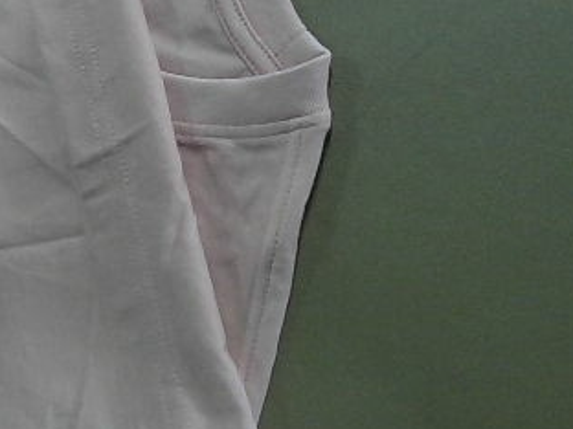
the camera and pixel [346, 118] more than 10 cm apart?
yes
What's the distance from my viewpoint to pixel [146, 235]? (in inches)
11.5 in
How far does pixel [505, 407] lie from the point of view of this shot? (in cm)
26.7 cm
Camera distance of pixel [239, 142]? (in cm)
28.6 cm
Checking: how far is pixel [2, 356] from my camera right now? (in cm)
30.1 cm
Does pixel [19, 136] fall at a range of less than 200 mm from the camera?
no
